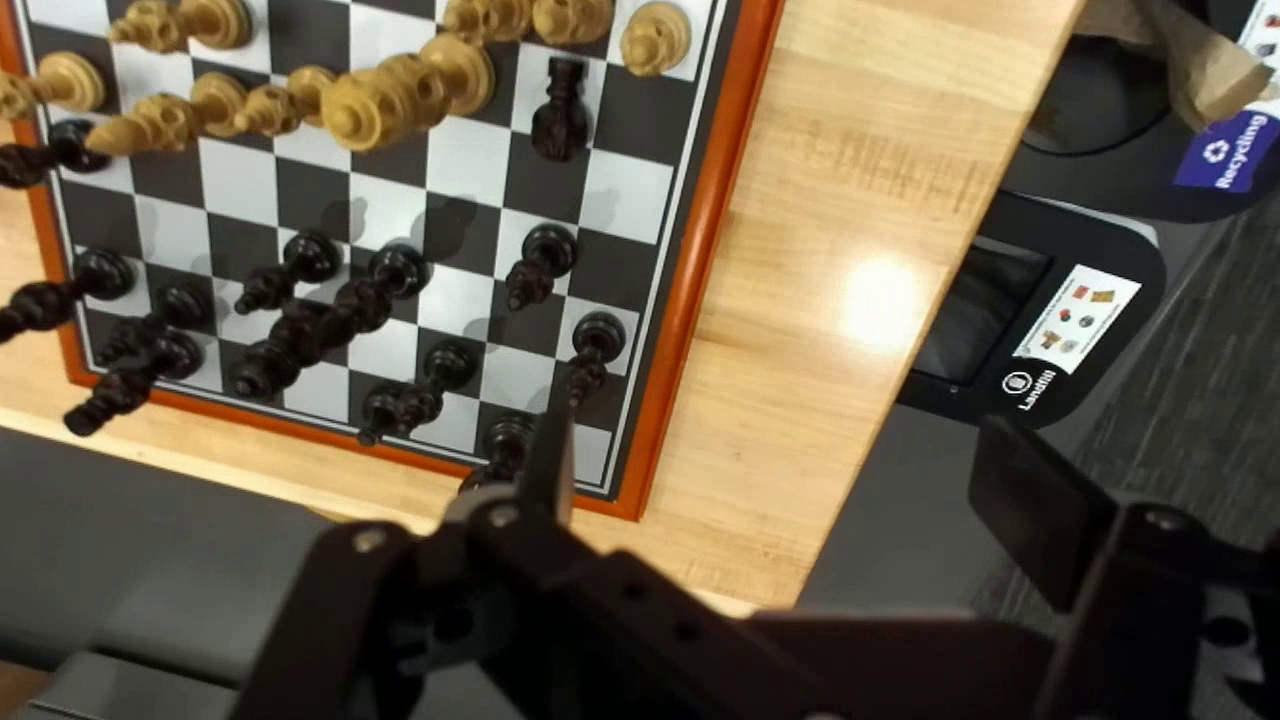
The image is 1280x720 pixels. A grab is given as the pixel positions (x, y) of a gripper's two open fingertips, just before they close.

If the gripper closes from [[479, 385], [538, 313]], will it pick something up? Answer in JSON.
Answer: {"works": false, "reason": "misses"}

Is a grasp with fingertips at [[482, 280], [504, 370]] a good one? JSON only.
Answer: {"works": false, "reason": "misses"}

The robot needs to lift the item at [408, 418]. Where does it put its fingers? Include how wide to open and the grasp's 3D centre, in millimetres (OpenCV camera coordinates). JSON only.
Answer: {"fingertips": [[425, 352], [443, 433]], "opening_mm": 49, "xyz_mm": [-107, 18, 382]}

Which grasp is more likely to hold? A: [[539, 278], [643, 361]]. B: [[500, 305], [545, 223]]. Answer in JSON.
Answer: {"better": "B", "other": "finger_hits_object"}

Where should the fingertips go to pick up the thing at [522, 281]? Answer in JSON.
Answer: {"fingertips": [[501, 251], [567, 298]]}

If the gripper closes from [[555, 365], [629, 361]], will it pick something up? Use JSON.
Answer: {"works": true}

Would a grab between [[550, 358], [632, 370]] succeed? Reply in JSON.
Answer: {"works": true}

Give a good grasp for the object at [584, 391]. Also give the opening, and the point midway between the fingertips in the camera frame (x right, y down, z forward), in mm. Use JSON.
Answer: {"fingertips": [[538, 358], [645, 368]], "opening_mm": 54, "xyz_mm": [-24, 2, 363]}

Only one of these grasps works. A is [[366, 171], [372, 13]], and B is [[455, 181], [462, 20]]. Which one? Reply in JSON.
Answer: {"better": "A", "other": "slips"}

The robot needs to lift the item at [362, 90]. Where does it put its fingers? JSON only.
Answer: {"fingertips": [[358, 34], [420, 161]]}

